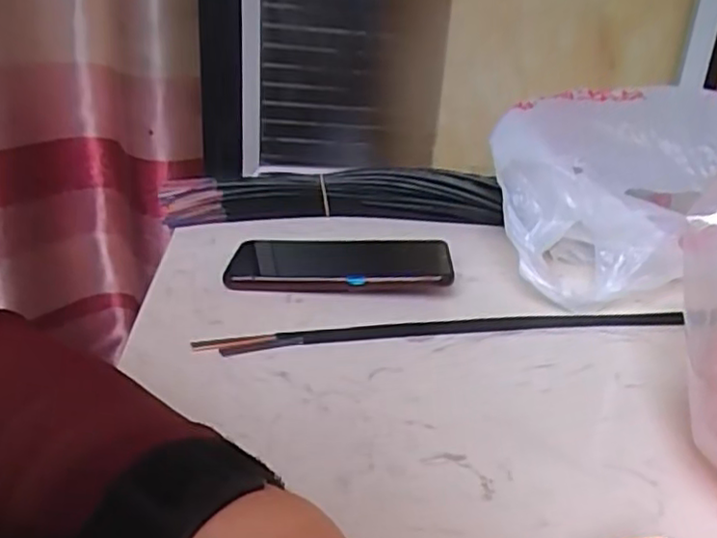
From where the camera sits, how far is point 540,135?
49.8 cm

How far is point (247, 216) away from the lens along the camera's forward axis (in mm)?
573

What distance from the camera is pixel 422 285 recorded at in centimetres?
46.0

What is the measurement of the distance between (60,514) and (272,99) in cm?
49.4

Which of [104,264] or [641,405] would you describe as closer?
[641,405]

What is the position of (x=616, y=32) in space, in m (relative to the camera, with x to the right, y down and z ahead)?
(0.303, -0.277, 0.766)

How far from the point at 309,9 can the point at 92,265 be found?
1.733 ft

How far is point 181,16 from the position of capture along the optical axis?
61.4 centimetres

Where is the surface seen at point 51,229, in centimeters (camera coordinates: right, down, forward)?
(-40.6, -5.1, 90.1)

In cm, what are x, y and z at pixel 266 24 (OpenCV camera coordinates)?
(-7.9, -21.1, 58.2)

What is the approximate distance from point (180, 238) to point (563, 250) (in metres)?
0.311

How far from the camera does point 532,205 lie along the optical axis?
1.640 ft

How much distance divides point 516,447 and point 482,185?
32.2 cm

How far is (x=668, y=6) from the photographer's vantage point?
76.1 centimetres

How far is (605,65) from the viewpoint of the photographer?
2.644ft

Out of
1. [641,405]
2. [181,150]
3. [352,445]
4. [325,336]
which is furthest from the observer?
[181,150]

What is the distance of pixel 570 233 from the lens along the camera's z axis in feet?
1.648

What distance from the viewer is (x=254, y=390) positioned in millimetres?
354

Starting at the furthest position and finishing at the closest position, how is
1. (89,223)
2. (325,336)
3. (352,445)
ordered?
(89,223) > (325,336) > (352,445)

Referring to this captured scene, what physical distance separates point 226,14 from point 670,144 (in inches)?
14.57

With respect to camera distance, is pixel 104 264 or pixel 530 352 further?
pixel 104 264

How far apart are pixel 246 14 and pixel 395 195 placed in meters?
0.194

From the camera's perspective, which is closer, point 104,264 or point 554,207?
point 554,207
